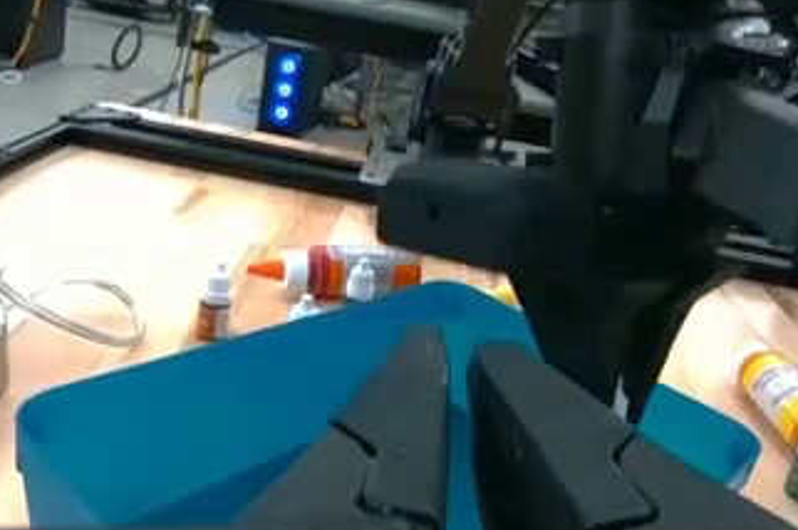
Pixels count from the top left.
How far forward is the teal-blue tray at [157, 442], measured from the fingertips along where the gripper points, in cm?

Roughly 18.6 cm.

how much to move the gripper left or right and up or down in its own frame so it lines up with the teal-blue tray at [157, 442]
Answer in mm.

109 mm to the left / 144 mm down.

